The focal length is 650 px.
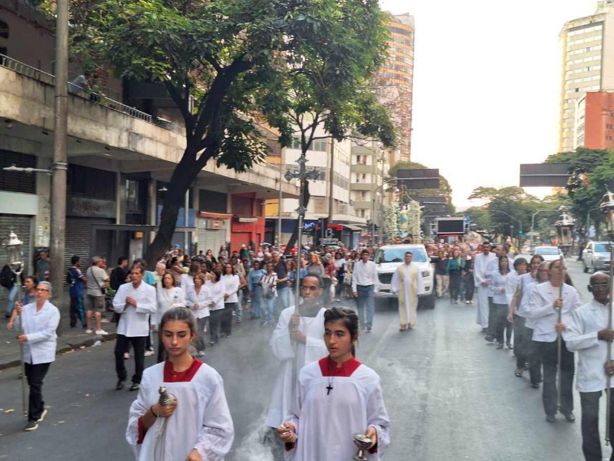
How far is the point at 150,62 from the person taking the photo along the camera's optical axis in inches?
514

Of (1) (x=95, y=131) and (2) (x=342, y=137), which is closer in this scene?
(1) (x=95, y=131)

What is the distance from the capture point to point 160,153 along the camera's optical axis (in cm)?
2055

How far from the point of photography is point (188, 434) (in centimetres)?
324

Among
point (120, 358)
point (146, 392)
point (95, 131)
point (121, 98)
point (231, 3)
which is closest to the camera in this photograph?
point (146, 392)

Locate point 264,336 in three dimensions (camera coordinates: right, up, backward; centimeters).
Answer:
(-87, -216, -1329)

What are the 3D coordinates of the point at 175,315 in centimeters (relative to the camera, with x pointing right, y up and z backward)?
(-69, -45, -344)

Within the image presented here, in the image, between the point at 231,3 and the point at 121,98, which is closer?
the point at 231,3

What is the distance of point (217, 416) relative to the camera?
3.28 m

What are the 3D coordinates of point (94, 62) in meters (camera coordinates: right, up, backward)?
(-4.79, 3.79, -14.77)

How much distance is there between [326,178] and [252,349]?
47.2 meters

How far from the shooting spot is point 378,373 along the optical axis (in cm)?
923

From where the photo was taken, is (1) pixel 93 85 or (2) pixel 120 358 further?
(1) pixel 93 85

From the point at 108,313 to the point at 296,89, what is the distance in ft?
28.4

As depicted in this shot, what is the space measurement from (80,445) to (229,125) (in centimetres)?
1149

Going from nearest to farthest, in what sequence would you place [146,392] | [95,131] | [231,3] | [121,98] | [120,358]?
[146,392]
[120,358]
[231,3]
[95,131]
[121,98]

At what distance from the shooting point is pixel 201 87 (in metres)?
23.4

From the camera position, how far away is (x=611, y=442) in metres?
5.02

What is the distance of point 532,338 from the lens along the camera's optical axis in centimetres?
800

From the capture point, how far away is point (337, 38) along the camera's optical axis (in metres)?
14.6

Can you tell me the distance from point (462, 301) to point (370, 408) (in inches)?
689

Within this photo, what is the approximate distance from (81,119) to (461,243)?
1723cm

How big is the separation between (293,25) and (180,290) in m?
6.67
